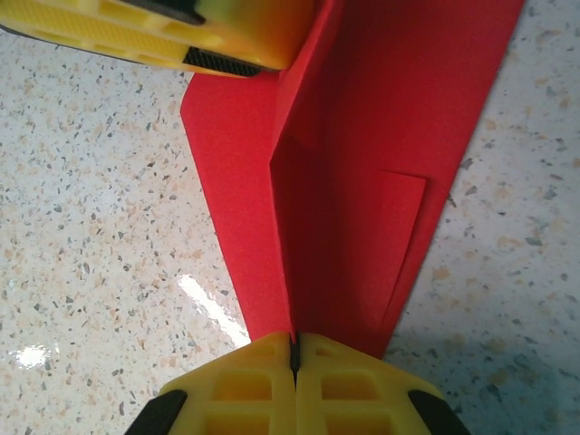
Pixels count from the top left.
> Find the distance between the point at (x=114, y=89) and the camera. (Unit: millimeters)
Roughly 142 mm
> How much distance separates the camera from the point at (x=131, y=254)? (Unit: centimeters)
Roughly 12.7 cm
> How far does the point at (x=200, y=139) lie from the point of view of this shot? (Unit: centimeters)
Roughly 12.2 cm
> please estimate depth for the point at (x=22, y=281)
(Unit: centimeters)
Roughly 14.5 cm
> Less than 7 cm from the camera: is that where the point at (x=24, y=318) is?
No
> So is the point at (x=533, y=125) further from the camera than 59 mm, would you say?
Yes
